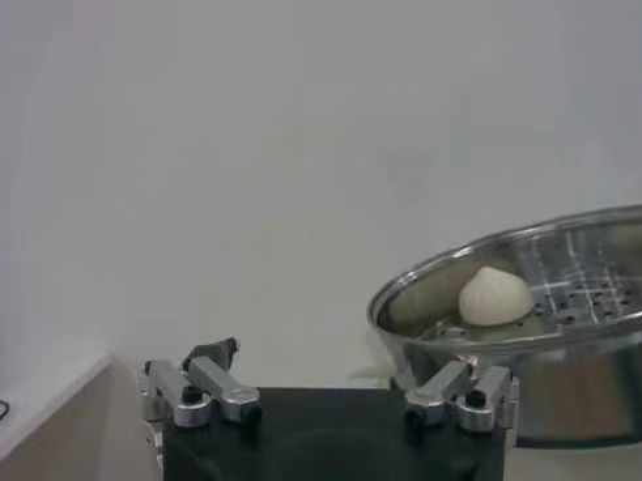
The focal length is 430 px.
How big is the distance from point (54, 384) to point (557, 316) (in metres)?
0.673

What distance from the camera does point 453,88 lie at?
65.1cm

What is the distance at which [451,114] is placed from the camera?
2.155ft

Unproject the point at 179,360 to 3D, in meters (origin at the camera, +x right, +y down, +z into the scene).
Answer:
(-0.237, 0.200, 0.710)

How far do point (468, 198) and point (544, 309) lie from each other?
0.253 metres

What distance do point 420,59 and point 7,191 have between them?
0.677 meters

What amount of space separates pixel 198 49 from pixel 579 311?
610mm

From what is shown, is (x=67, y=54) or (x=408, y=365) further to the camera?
(x=67, y=54)

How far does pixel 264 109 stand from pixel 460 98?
0.974 ft

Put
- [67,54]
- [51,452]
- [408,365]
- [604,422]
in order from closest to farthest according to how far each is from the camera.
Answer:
[604,422]
[408,365]
[67,54]
[51,452]

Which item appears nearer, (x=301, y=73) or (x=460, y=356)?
(x=460, y=356)

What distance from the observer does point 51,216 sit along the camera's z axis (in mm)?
670

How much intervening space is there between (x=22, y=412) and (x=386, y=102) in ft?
2.158

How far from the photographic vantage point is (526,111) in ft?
2.147

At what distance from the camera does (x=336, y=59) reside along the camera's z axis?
2.126 feet

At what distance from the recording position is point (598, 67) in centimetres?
64.4

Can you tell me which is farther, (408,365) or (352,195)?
(352,195)

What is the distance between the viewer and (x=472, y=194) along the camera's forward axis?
0.673m

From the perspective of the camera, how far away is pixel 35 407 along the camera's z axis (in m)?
0.542

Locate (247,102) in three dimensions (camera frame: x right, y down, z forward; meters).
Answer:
(-0.113, -0.211, 0.656)

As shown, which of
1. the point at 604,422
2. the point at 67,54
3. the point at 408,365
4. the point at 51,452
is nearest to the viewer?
the point at 604,422

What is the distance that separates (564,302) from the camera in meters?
0.459

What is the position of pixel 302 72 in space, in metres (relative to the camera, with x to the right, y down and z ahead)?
(-0.028, -0.254, 0.651)
